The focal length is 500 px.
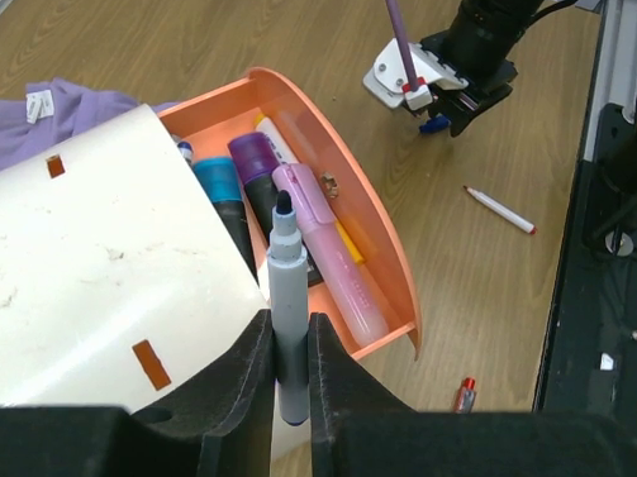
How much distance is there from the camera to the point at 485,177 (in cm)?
55.2

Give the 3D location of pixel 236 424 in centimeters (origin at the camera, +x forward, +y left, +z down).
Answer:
(7.3, 1.2, 2.8)

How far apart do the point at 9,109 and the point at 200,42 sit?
22.6 centimetres

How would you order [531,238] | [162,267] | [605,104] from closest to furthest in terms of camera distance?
[162,267] → [531,238] → [605,104]

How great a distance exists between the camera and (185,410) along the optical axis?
7.5 cm

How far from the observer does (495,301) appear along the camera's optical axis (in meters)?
0.490

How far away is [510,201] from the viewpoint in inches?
21.28

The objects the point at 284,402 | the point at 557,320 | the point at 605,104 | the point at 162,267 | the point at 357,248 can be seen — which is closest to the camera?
the point at 284,402

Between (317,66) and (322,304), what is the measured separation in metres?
0.400

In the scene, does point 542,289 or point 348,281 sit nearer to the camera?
point 348,281

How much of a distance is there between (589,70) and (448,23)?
18.6 cm

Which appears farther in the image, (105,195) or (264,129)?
(264,129)

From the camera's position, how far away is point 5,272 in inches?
8.31

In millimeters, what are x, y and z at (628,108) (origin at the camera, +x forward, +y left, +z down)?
(602, -374, -157)

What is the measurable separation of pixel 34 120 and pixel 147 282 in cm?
37.2

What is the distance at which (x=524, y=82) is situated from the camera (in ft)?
2.017

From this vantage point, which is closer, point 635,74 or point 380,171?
point 380,171

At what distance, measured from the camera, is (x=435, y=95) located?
415 millimetres

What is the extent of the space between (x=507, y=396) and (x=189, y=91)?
46.6 centimetres

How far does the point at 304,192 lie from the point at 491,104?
0.874 ft

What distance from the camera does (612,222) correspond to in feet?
1.700

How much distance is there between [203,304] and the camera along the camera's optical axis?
0.704 ft

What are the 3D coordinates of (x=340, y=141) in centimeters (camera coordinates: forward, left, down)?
(25.1, -1.1, -4.9)
